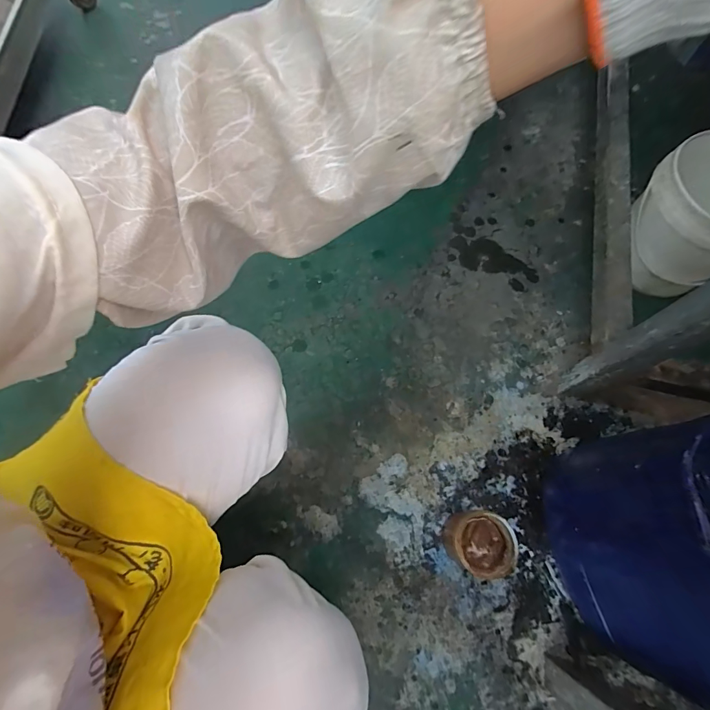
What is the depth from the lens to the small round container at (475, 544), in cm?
56.3
